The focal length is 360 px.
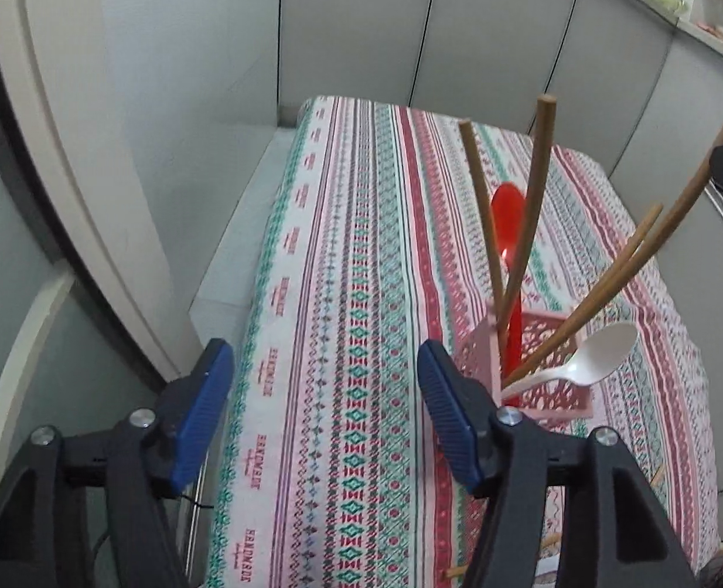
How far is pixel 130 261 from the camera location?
188 millimetres

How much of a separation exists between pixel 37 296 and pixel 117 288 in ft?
0.190

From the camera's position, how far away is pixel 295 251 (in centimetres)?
32.3

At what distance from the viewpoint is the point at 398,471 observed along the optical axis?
0.229 m

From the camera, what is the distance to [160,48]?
27.5 centimetres

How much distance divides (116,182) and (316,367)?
0.184 metres

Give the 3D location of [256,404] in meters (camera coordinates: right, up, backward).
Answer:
(-0.071, -0.078, -0.235)

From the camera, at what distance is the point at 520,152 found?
523 mm

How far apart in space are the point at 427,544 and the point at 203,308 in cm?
52.3

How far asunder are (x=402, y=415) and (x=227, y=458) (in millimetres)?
126

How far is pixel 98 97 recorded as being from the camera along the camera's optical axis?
0.112m

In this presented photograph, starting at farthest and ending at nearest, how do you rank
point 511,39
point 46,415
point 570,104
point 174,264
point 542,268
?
point 570,104
point 511,39
point 174,264
point 542,268
point 46,415

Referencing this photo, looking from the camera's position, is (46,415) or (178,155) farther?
(178,155)

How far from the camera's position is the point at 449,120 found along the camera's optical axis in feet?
1.762

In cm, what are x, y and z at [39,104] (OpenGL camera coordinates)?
(-12.0, 6.9, -7.9)

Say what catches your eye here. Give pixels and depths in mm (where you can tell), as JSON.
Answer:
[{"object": "pink lattice holder", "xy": [483, 359], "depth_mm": 195}, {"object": "striped tablecloth", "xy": [340, 296], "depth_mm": 303}, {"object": "white spoon", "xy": [586, 354], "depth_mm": 177}, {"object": "white wall", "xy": [135, 91], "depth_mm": 261}, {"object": "red spoon", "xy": [510, 237]}]

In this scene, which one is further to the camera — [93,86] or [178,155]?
[178,155]

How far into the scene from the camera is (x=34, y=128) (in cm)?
8.2
